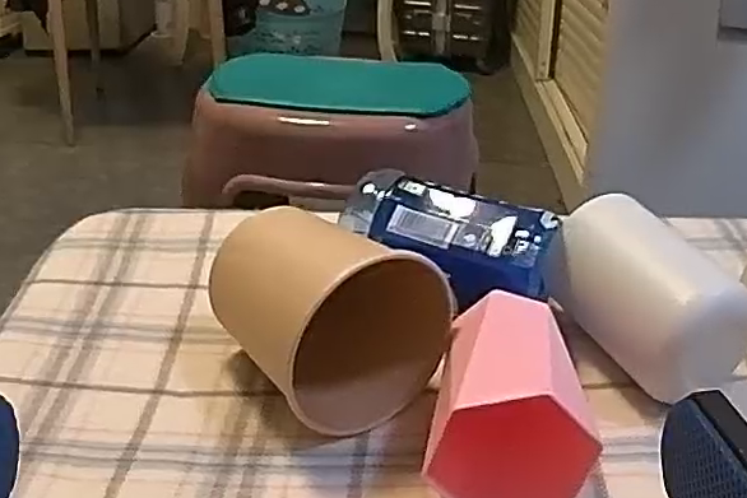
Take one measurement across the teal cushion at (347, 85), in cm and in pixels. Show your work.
Physical size ≈ 30.7 cm
Opposite edges: (211, 78), (469, 93)
Size in the image = √((469 − 211)² + (93 − 78)²) = 258 px
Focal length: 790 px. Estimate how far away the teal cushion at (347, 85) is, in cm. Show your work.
Distance from the camera = focal length × physical size / size in the image = 790 × 30.7 / 258 = 94.0 cm
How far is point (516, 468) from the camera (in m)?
0.27
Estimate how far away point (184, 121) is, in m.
2.10
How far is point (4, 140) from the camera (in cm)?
197.7
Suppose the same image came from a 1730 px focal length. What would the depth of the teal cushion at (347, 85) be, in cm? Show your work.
Distance from the camera = focal length × physical size / size in the image = 1730 × 30.7 / 258 = 205.9 cm
